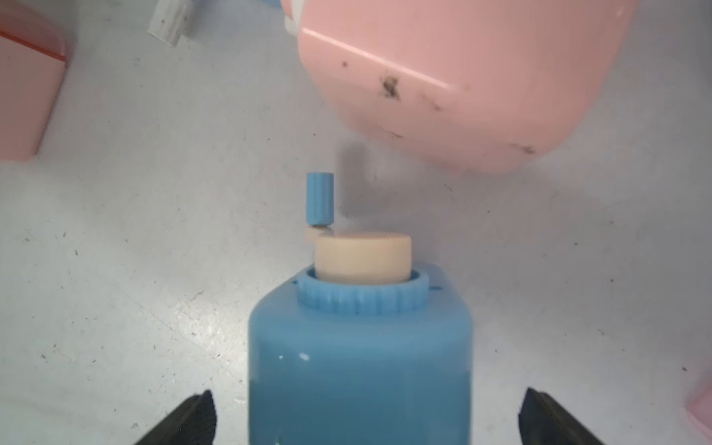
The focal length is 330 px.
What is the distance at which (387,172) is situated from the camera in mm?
145

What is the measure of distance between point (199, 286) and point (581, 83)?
159 millimetres

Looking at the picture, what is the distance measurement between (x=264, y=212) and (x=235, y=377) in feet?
0.241

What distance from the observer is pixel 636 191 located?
134 mm

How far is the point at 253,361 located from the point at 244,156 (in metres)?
0.100

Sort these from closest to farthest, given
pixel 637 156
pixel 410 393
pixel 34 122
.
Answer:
pixel 410 393 → pixel 637 156 → pixel 34 122

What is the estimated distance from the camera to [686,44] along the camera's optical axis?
130 millimetres

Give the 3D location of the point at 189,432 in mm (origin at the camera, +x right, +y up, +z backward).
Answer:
(-43, -50, -87)

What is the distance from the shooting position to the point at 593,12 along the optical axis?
0.206 ft

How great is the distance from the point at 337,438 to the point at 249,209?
0.108 metres

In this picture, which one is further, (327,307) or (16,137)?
(16,137)

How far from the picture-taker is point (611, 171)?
13.5cm

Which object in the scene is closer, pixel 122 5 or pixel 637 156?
pixel 637 156

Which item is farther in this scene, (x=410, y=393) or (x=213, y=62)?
(x=213, y=62)

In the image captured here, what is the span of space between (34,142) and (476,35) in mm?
199

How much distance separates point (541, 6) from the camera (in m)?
0.064

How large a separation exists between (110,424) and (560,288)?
21.8 cm

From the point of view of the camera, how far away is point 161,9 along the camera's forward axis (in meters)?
0.137

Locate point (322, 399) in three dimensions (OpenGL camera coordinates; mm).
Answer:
(-7, -33, -66)

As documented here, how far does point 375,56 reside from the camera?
7.0 cm

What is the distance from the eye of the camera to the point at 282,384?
69 millimetres

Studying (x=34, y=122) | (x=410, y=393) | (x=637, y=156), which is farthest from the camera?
(x=34, y=122)

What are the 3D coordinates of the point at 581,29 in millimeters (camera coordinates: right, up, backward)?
(43, 34, -63)
